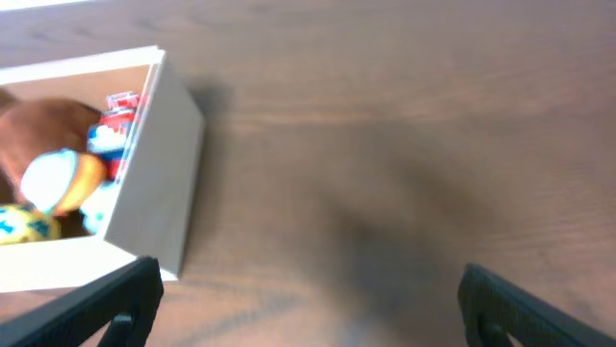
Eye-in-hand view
The brown plush seen at (45, 124) is located 0.31 m from the end effector's fingertips.
